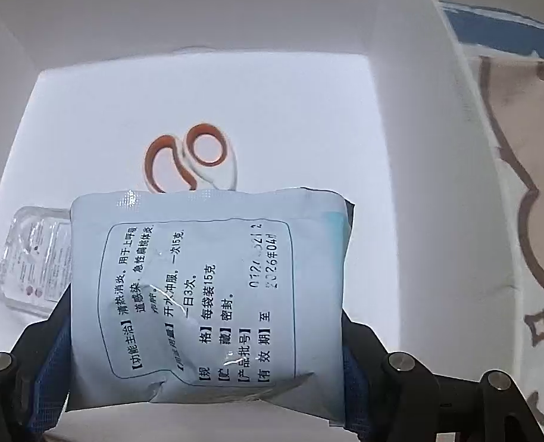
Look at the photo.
<question>Are the camera and the pale blue printed sachet @ (209, 296) separated by more than 4.8 cm? Yes or no?</question>
<answer>yes</answer>
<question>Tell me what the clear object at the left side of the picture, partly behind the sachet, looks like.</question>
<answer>It looks like a small, clear plastic box or container.</answer>
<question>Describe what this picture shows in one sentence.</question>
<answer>A gripper holds a pale printed medicine sachet over a white box that also contains a pair of scissors with orange and white handles and a clear plastic item.</answer>
<question>Depth estimate for point (16, 124), please.</question>
<answer>25.2 cm</answer>
<question>i need the depth for point (184, 306)</question>
<answer>8.3 cm</answer>
<question>Say whether point (244, 205) is located less than 7.8 cm from the camera that shot this. Yes or no?</question>
<answer>no</answer>
